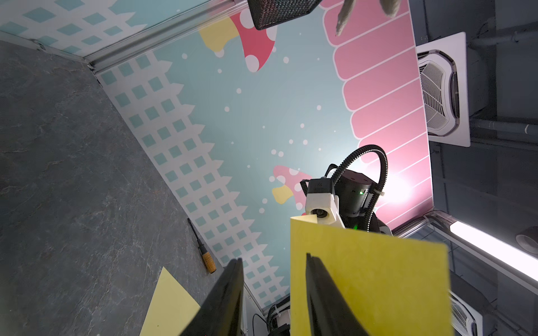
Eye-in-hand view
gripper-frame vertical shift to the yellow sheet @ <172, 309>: Down by 29.7 centimeters.
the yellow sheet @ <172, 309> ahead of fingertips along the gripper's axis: 13.3 centimeters.
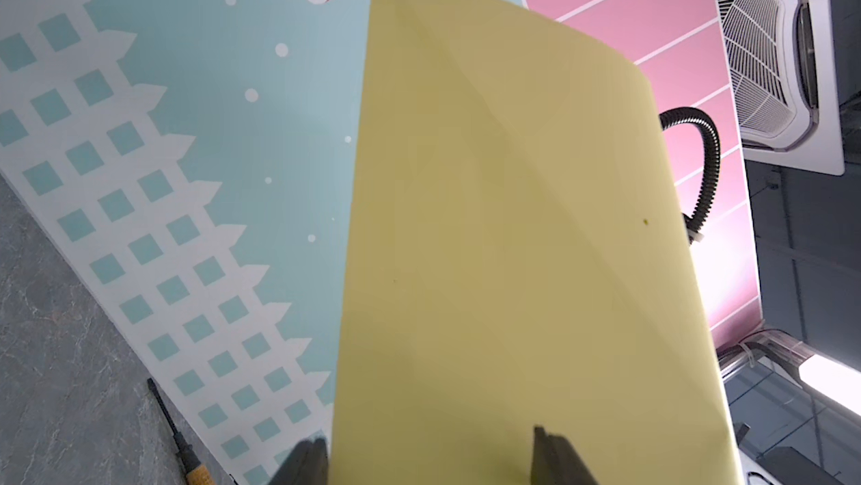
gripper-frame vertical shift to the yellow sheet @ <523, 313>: Up by 1.6 centimeters.
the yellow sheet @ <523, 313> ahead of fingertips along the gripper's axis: 2.6 centimeters.
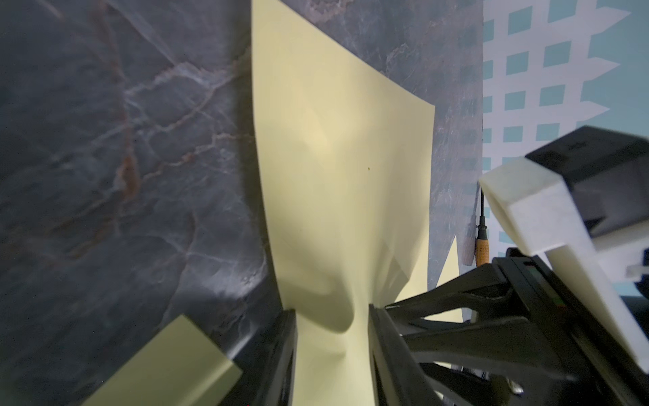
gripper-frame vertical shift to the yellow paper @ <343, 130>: Up by 6.6 centimeters.
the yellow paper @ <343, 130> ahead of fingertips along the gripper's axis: 4.9 centimeters.
